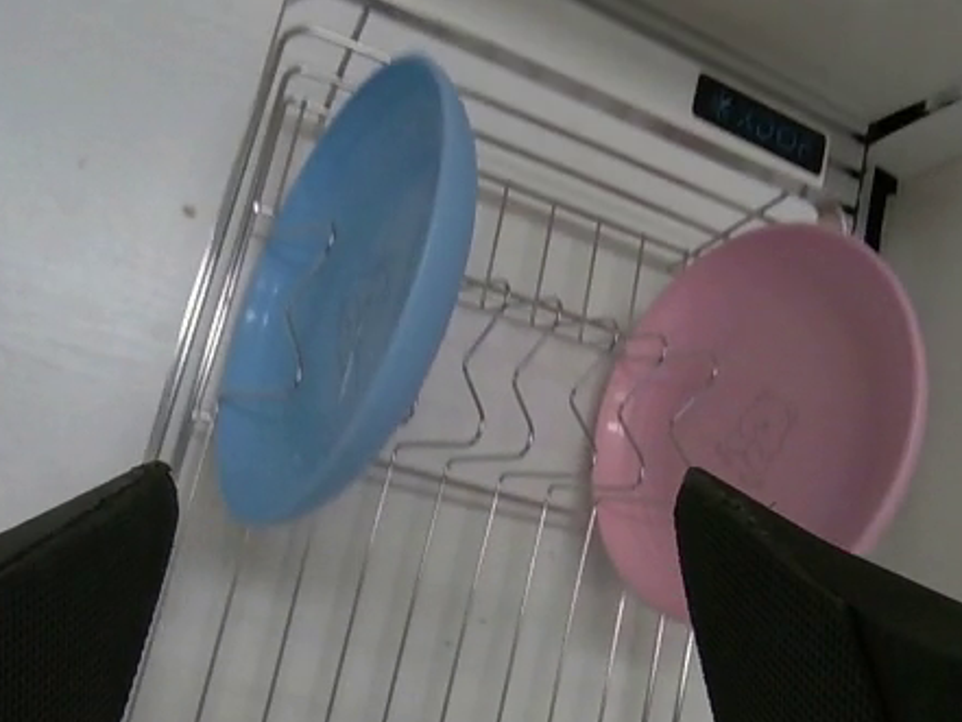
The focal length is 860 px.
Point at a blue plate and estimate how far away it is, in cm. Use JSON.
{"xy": [358, 271], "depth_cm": 35.7}
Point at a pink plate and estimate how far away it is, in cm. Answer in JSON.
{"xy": [771, 374], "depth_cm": 42.2}
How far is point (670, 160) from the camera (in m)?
0.54
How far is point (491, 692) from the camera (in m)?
0.47
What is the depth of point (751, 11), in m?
0.55
